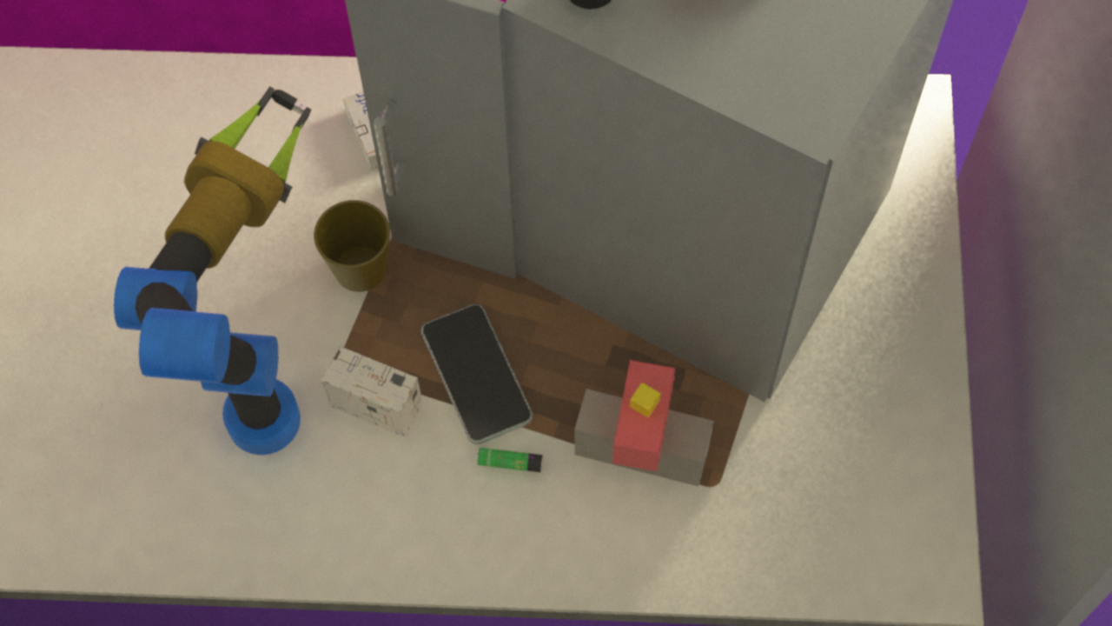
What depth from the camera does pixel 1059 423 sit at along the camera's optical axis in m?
1.732

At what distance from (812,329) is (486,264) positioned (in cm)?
35.2

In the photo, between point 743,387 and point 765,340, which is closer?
point 765,340

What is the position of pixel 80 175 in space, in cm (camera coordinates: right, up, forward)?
(-52.4, 15.2, 198.9)

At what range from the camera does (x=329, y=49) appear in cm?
259.3

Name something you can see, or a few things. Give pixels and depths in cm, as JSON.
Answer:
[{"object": "plug", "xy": [287, 101], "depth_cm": 184.4}, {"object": "block", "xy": [645, 400], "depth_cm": 171.5}]

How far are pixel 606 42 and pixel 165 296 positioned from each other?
1.485ft

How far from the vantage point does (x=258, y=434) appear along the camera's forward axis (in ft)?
5.976

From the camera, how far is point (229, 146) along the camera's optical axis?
175.8 centimetres

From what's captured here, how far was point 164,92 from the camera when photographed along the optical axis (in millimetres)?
2033

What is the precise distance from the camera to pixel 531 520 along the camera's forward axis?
1818 mm

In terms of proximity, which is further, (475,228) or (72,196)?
(72,196)

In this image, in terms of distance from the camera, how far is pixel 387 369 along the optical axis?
5.945 ft

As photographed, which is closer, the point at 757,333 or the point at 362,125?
the point at 757,333

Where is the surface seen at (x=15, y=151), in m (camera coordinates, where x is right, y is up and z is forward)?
(-0.599, 0.179, 2.002)

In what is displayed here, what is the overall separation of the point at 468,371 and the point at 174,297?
387 millimetres

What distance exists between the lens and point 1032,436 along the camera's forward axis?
1.836 meters

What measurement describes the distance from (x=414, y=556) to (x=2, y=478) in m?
0.432
